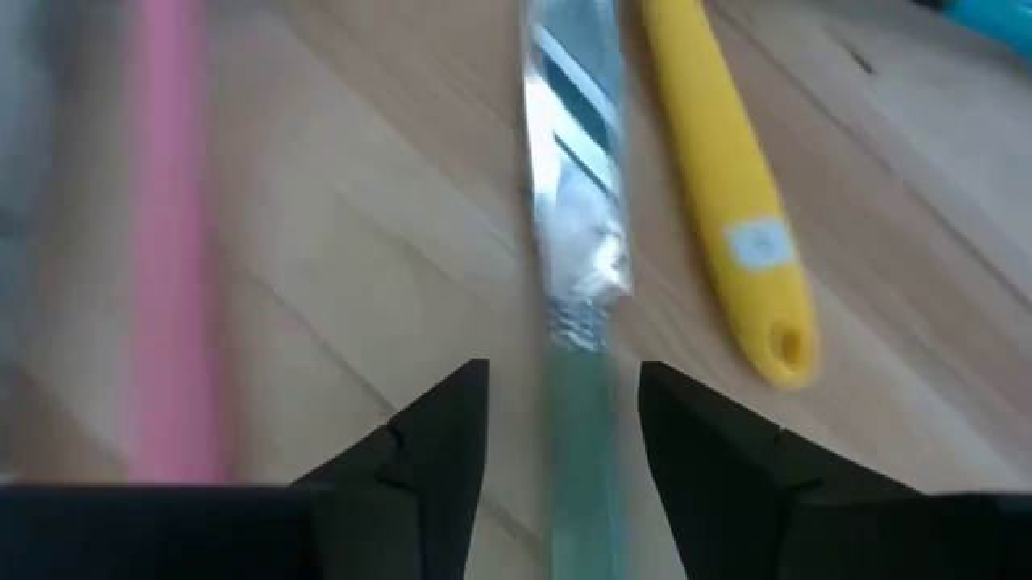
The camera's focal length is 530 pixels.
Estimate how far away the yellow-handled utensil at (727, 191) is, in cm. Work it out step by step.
Real span ≈ 1.9 cm
Endpoints: (687, 205), (772, 176)
Span in the image = sqrt((772 - 687)^2 + (205 - 176)^2) = 90 px
Distance = focal length * real span / span in the image = 530 * 1.9 / 90 = 11.2 cm
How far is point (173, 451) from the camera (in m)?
0.10
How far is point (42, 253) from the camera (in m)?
0.11
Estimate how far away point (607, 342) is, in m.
0.12
